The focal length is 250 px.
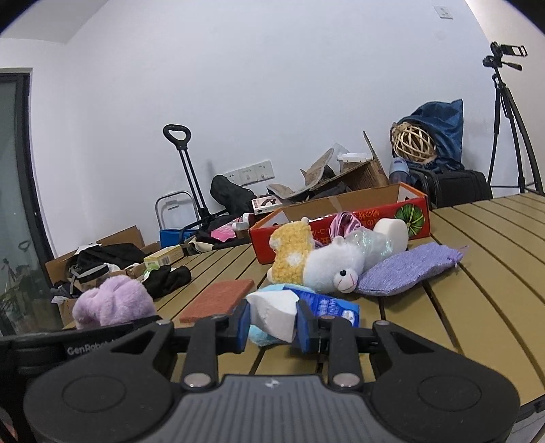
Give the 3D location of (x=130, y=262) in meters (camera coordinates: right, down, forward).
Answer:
(-0.749, 0.088, 1.178)

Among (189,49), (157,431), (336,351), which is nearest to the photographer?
(157,431)

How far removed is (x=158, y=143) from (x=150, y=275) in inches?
44.81

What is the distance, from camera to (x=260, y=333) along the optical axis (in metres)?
0.233

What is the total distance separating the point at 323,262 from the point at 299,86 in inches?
42.66

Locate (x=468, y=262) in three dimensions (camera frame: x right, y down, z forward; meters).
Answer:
(0.257, 0.022, 0.260)

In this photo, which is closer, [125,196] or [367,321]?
[367,321]

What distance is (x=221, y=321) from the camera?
0.099m

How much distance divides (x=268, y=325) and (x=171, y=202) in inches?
56.92

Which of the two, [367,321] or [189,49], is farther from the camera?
[189,49]

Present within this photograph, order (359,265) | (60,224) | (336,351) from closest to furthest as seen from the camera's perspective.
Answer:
1. (336,351)
2. (359,265)
3. (60,224)

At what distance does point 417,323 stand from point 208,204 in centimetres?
124.9

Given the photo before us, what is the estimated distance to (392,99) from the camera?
3.060 ft

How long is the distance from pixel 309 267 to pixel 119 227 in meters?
1.729

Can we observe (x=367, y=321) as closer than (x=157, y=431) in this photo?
No

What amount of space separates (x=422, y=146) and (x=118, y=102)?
1.801 m

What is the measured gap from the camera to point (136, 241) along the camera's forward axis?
4.994ft

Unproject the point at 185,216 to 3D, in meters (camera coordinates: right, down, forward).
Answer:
(-0.512, -0.174, 1.408)

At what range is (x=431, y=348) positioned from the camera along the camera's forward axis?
6.5cm

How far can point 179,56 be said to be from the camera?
109.9cm

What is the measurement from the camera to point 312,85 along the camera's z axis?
3.337 feet

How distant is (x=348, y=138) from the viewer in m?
1.062

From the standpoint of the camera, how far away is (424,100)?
0.884 metres
